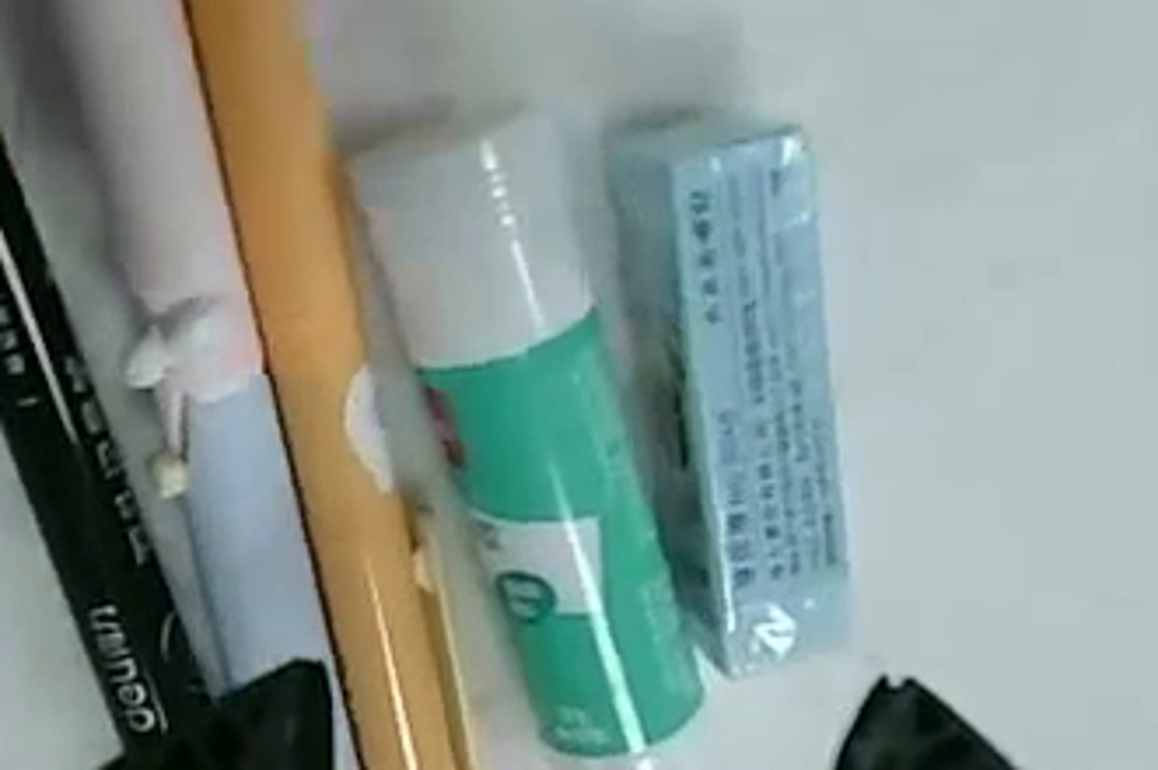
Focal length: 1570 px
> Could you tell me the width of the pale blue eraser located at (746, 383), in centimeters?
1.8 cm.
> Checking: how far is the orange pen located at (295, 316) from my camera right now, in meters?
0.164 m.
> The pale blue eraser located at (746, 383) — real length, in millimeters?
65 mm.
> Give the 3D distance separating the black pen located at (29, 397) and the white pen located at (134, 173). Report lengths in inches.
1.0 in.
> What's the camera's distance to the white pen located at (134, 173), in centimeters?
15.9 cm.
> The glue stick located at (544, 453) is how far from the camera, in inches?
6.6 in.
